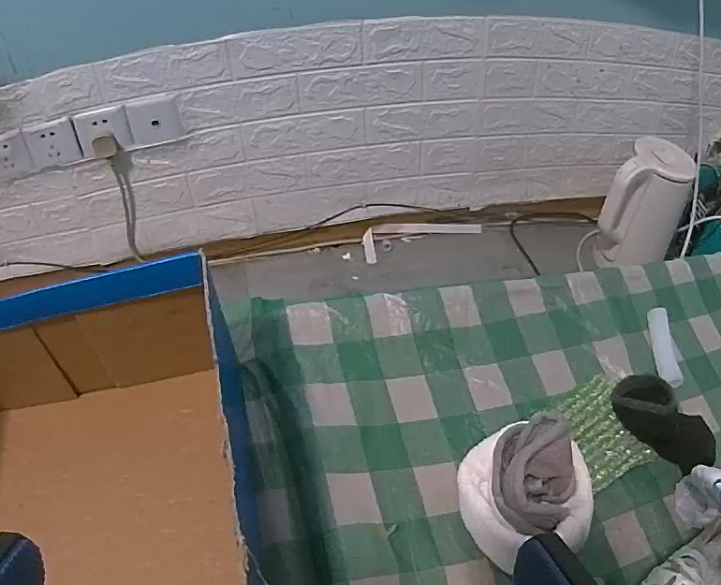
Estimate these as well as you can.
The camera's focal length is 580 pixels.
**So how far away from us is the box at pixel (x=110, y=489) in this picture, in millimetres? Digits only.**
337

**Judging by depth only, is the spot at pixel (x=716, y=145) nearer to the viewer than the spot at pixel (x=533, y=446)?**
nope

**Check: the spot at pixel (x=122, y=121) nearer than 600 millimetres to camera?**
nope

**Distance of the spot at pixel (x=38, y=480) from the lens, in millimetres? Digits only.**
339

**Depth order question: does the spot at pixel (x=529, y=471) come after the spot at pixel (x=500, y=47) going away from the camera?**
nope

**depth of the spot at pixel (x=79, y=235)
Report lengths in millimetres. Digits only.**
923

